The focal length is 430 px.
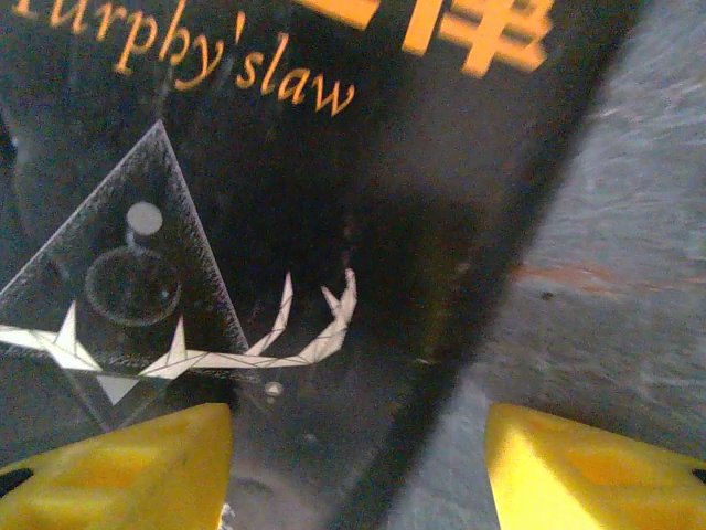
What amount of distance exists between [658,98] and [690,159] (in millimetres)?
12

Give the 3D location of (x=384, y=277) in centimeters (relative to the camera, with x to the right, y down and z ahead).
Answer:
(0.7, 0.4, 10.6)

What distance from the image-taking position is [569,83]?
8.6 cm

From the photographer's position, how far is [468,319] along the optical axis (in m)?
0.10

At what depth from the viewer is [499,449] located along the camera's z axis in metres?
0.09

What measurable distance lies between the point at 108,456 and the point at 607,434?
3.33 inches

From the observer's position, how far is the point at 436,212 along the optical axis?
0.329ft

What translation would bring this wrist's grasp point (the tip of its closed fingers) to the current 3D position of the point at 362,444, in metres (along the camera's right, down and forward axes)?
(0.001, 0.015, 0.024)

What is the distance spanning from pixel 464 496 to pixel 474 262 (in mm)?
59

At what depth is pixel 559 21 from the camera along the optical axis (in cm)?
8.5

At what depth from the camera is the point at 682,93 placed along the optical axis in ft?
0.24

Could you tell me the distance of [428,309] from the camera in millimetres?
106

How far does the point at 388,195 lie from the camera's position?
0.10 meters

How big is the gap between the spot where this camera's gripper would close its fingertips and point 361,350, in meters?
0.02

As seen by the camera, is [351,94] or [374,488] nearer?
[351,94]

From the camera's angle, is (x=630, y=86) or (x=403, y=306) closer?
(x=630, y=86)

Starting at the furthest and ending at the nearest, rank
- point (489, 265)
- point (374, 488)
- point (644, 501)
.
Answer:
point (374, 488)
point (489, 265)
point (644, 501)

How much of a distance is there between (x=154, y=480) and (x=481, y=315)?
0.240 ft

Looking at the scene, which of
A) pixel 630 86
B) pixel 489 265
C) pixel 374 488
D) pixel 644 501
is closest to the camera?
pixel 644 501

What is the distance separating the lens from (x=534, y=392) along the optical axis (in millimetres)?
94

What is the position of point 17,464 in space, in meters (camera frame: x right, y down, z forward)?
(-0.052, 0.031, 0.066)

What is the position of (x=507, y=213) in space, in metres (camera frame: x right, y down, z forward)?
(0.033, -0.011, 0.096)

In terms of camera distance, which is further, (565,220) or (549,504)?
(565,220)

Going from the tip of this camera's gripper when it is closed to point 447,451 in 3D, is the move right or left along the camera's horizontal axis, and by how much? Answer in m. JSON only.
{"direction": "right", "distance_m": 0.023}

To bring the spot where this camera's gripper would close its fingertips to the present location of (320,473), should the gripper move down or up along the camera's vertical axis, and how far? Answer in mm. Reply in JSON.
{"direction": "down", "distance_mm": 25}
